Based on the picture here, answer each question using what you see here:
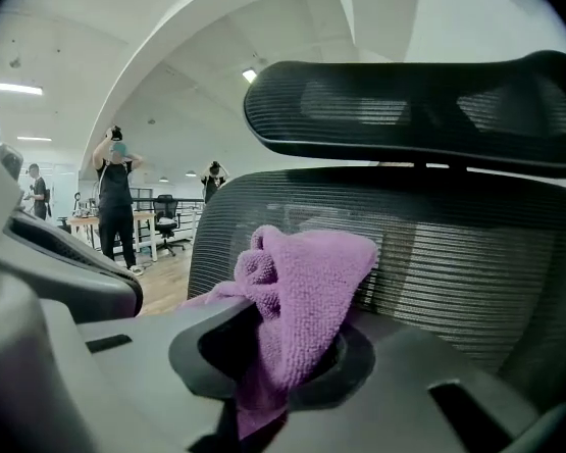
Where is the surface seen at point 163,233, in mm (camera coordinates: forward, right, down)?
(2384, -2196, 134)

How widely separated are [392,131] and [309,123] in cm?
6.1

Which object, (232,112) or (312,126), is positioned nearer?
(312,126)

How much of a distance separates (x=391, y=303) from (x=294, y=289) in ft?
0.271

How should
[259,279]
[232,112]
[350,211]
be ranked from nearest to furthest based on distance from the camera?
[259,279] < [350,211] < [232,112]

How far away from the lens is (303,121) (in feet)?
0.356

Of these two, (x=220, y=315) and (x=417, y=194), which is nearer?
(x=220, y=315)

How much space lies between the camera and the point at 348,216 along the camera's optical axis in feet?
0.387

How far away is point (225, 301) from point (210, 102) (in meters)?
4.116

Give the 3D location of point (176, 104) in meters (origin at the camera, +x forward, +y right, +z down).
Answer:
(2.408, -2.341, -2.718)

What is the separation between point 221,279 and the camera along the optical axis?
146 mm

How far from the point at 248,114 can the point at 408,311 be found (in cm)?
20.7

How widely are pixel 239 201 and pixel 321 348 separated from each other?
0.503ft

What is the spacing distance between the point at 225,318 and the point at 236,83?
3.658 metres

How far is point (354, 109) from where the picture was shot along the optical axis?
0.306 ft

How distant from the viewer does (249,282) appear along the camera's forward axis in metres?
0.089

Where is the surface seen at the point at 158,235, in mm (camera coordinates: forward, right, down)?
(2486, -2427, 183)

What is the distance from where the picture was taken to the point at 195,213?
10.562 feet

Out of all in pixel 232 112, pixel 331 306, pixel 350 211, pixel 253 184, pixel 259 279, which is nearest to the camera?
pixel 331 306

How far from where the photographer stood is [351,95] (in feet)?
0.307

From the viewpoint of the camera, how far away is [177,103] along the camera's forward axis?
7.850ft

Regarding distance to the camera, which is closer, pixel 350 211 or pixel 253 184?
pixel 350 211

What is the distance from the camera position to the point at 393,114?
0.266ft
